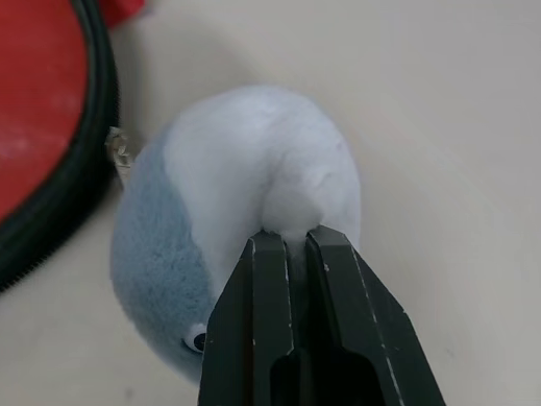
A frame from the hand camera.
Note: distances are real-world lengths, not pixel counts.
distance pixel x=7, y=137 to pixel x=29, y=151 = 1.0 cm.
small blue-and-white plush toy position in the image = x=227, y=176
